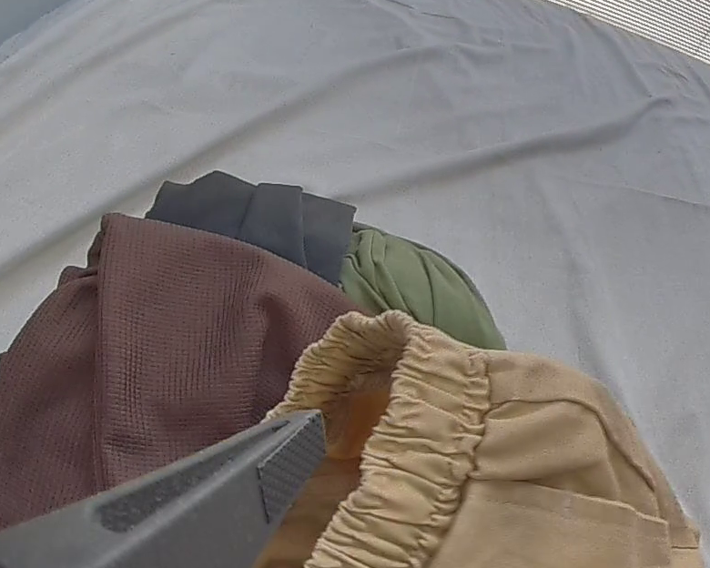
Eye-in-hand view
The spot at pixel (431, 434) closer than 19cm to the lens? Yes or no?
Yes

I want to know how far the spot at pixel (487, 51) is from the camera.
Roughly 61.4cm

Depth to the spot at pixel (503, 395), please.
Roughly 13.4cm

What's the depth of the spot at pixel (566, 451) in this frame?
Roughly 13.0cm

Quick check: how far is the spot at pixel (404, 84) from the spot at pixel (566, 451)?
Roughly 47.7cm

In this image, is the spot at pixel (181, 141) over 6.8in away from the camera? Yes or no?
Yes

